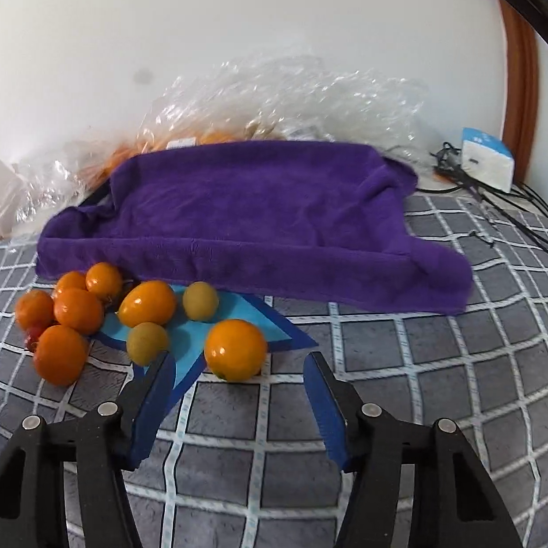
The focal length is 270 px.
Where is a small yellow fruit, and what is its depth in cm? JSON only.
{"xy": [201, 300], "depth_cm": 16.8}
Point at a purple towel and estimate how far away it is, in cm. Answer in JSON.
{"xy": [304, 220], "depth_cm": 21.8}
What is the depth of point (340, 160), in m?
0.272
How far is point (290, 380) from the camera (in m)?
0.141
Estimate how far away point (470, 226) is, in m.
0.187
